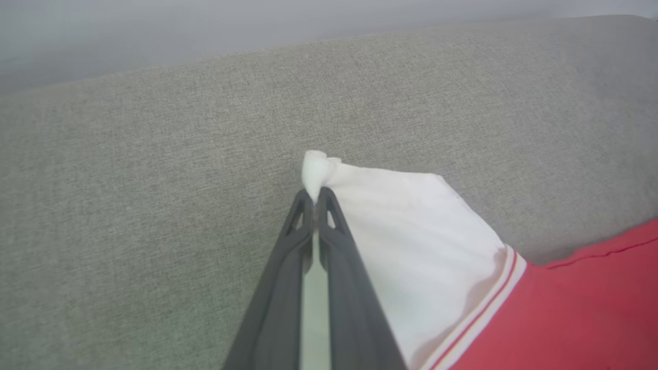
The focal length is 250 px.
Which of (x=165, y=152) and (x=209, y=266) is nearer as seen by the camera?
(x=209, y=266)

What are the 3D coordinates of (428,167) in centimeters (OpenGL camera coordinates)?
(7.7, 0.7, -19.5)

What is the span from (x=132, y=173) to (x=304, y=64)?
15.5cm

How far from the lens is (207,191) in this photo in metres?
0.165

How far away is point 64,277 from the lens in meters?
0.136

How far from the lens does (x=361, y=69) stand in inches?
8.86

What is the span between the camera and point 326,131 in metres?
0.195

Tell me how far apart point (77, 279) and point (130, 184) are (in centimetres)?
6.1

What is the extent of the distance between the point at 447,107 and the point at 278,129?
0.147 m

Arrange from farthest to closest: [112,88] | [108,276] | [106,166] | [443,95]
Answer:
1. [443,95]
2. [112,88]
3. [106,166]
4. [108,276]

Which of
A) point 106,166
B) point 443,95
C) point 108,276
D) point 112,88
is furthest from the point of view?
point 443,95

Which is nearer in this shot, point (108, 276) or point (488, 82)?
point (108, 276)

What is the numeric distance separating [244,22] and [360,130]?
0.250 metres

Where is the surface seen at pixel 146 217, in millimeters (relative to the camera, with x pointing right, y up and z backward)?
(-113, -26, -154)

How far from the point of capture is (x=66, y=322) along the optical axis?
12.9 centimetres

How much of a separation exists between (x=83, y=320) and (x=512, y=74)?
39.1 centimetres

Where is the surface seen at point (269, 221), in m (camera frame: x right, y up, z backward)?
(-0.038, -0.029, -0.163)

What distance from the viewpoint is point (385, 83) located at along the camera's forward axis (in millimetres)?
222

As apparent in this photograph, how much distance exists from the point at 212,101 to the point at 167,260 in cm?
11.6

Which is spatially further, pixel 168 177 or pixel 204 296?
pixel 168 177

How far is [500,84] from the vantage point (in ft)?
0.800

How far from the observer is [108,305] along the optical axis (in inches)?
5.32

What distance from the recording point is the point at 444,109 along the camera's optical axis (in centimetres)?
22.0
